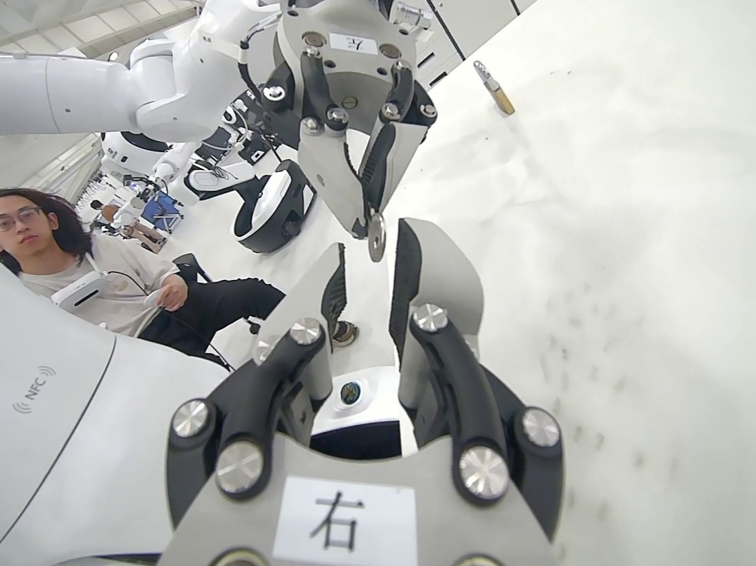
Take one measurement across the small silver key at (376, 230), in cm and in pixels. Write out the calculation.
Actual size ≈ 2.0 cm
Edges: (376, 212), (376, 262)
Apparent size = 262 − 212 = 50 px
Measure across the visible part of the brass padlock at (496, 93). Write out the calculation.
Actual size ≈ 7.3 cm
Edges: (476, 60), (510, 115)
Apparent size = √((510 − 476)² + (115 − 60)²) = 65 px
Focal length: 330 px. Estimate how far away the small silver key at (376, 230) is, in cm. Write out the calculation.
Depth = focal length × actual size / apparent size = 330 × 2.0 / 50 = 13.2 cm
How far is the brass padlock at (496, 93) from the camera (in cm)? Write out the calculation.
Depth = focal length × actual size / apparent size = 330 × 7.3 / 65 = 37.1 cm
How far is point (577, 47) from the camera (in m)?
0.348
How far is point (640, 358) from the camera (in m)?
0.160
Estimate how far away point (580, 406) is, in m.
0.165
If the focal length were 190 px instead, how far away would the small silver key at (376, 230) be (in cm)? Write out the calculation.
Depth = focal length × actual size / apparent size = 190 × 2.0 / 50 = 7.6 cm
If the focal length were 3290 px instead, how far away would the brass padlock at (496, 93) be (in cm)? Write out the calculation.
Depth = focal length × actual size / apparent size = 3290 × 7.3 / 65 = 369.5 cm
